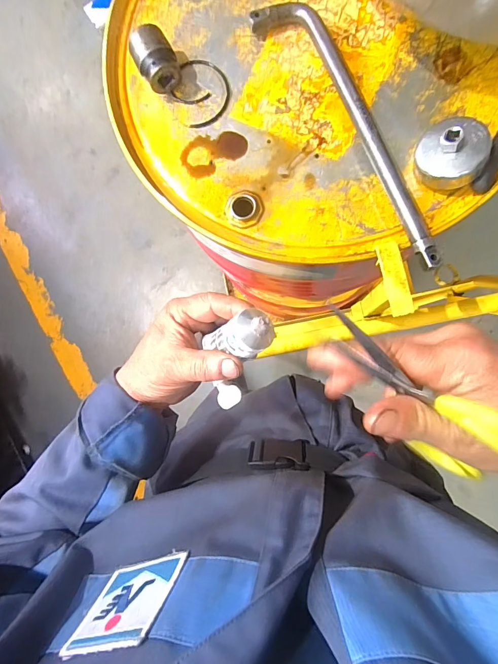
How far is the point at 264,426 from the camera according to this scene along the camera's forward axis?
0.397 metres

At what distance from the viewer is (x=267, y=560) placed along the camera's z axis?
0.738 feet

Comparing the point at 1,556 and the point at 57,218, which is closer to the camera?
the point at 1,556

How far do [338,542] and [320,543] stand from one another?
11 mm

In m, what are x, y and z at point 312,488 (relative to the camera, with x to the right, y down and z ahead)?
(0.048, 0.118, 0.275)

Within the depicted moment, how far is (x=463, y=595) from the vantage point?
211mm

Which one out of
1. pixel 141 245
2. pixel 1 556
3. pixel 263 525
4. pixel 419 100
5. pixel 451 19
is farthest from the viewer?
pixel 141 245

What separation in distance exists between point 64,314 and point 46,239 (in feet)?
1.067

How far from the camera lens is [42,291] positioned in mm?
1484

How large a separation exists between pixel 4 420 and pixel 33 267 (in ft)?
2.105

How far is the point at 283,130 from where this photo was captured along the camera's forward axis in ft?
1.559

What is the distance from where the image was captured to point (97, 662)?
188 mm

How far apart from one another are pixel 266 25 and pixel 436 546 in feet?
1.940

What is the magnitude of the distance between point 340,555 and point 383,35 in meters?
0.584

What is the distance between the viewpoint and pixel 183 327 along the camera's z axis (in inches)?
11.85

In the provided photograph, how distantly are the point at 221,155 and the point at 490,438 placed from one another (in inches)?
17.37

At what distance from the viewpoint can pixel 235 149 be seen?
478 millimetres

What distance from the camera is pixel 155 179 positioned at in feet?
1.588

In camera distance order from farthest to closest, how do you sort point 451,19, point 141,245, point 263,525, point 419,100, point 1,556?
point 141,245 > point 419,100 > point 451,19 > point 1,556 > point 263,525

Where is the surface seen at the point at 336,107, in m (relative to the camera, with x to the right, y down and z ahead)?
(0.112, -0.289, 0.469)

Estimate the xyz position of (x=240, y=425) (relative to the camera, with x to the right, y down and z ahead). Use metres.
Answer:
(-0.009, 0.105, 0.412)

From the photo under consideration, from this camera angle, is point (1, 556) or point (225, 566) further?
point (1, 556)

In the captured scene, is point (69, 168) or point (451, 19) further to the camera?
point (69, 168)
